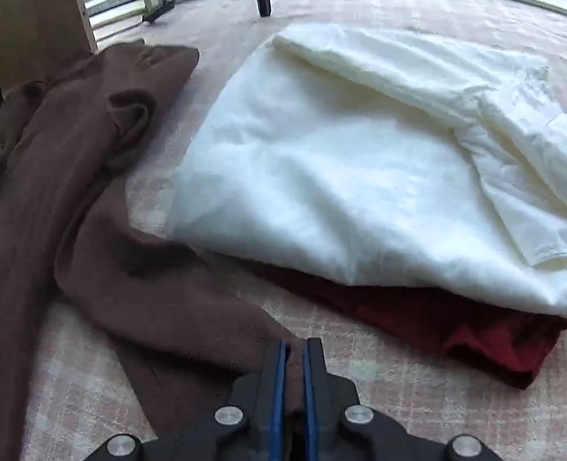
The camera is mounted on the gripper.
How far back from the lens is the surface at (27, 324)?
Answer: Estimated at 7.9 in.
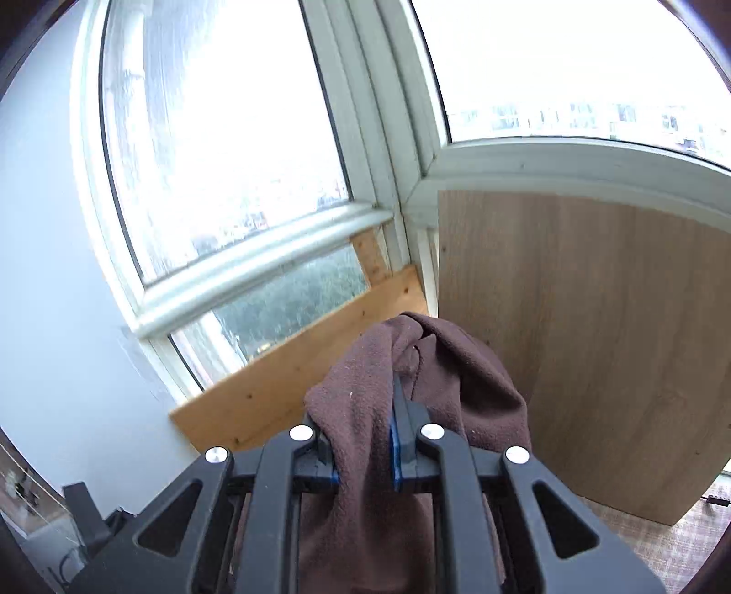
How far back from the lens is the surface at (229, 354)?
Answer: Estimated at 14.3 in.
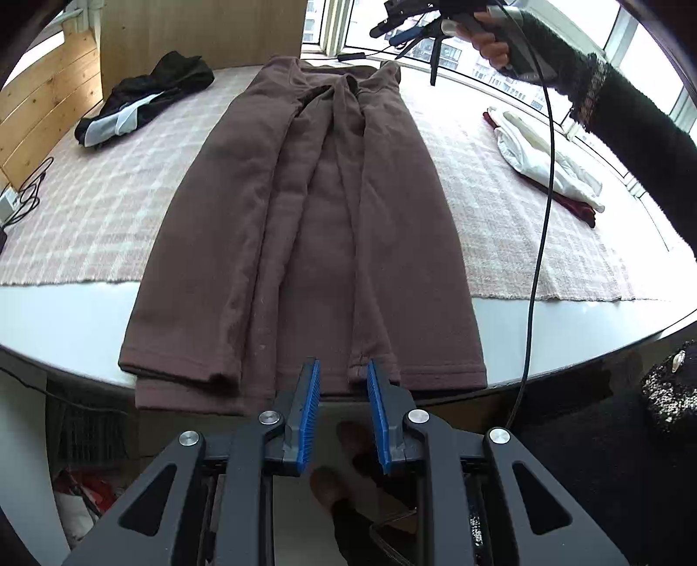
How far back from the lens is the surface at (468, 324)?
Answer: Estimated at 6.5 in.
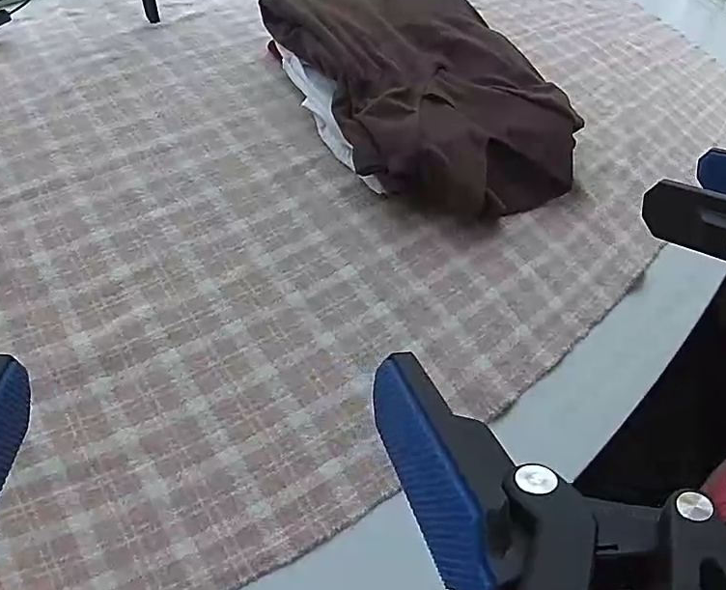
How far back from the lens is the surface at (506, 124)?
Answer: Estimated at 20.4 in.
